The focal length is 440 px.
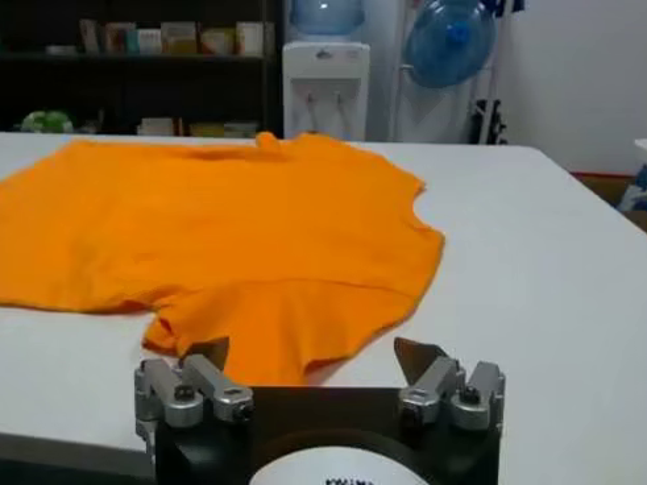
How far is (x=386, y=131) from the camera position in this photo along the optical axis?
1.92 meters

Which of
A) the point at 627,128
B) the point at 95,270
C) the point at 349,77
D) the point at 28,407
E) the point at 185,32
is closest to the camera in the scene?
the point at 28,407

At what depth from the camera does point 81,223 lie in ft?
1.46

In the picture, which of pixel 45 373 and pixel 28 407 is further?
pixel 45 373

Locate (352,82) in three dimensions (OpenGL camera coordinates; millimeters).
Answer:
(95, 545, -1504)

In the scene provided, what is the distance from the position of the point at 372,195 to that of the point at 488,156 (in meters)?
0.26

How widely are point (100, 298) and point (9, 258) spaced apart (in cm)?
12.5

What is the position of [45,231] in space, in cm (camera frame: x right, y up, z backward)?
(-28.6, 1.2, -42.6)

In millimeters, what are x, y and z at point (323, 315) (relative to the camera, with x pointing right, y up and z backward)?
(-1, -53, -314)

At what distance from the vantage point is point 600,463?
227 millimetres

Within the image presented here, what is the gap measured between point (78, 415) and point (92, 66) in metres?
2.03

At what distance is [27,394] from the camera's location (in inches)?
9.76

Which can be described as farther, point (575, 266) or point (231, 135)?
point (231, 135)

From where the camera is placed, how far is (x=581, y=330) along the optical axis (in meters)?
0.32

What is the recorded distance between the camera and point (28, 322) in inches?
12.09

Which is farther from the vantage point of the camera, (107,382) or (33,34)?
(33,34)

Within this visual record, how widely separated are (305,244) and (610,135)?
197.3 centimetres

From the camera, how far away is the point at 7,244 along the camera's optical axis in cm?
40.0

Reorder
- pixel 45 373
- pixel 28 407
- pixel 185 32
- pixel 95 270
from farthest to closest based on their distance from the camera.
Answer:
pixel 185 32, pixel 95 270, pixel 45 373, pixel 28 407

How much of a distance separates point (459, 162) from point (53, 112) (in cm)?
180.3

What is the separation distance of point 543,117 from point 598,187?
0.39 metres

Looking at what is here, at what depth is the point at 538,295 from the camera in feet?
1.17

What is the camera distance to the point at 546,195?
1.776 ft
